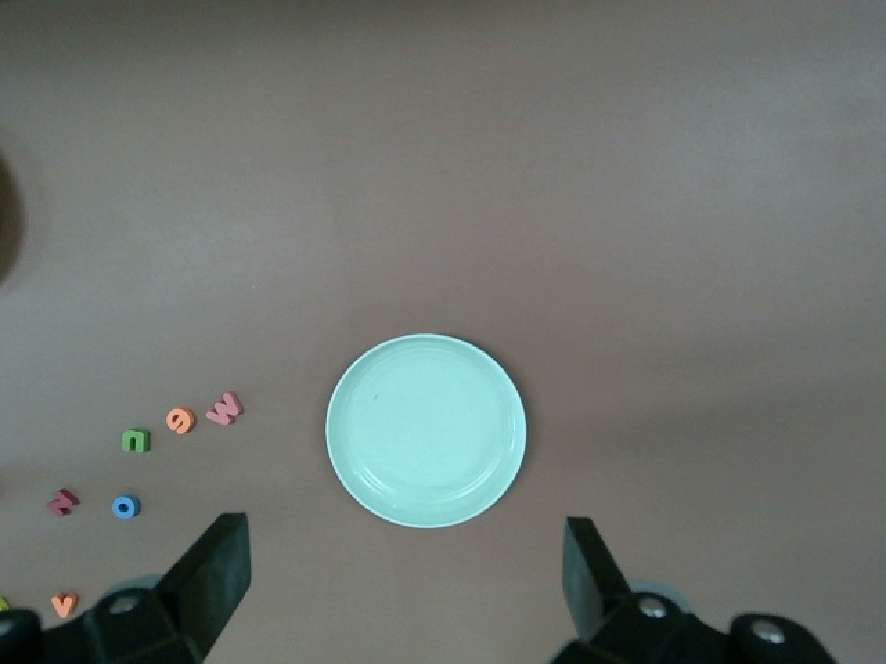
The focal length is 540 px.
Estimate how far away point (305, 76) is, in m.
0.52
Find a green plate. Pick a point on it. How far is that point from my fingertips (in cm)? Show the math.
Where the fingertips would meet: at (411, 529), depth: about 16.4 cm
Green plate: at (427, 429), depth: about 54.9 cm
Ahead = object depth - fingertip depth = 54.9 - 16.4 = 38.5 cm
Right of the fingertips: about -0.9 cm
Down from the fingertips: about 3.8 cm
Total distance = sqrt(ahead^2 + right^2 + down^2) = sqrt(38.5^2 + (-0.9)^2 + 3.8^2) = 38.7 cm
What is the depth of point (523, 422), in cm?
52.5
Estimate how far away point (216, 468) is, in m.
0.57
